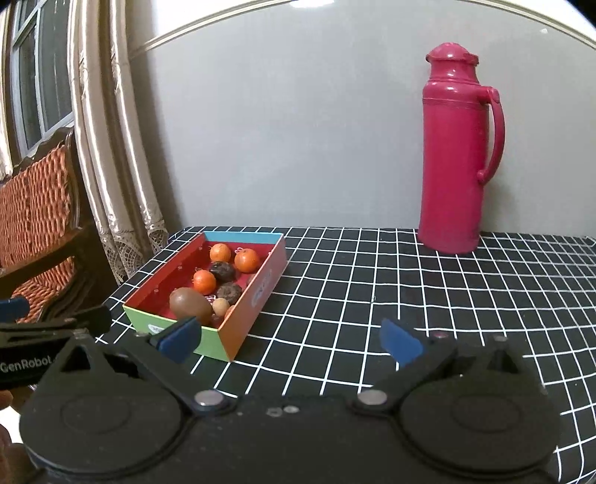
the tall pink thermos distance from viewpoint = 375 mm.
box pixel = 257,294
white grid in frame = Yes.
the spot at pixel 301,329 distance from lens = 355 mm.
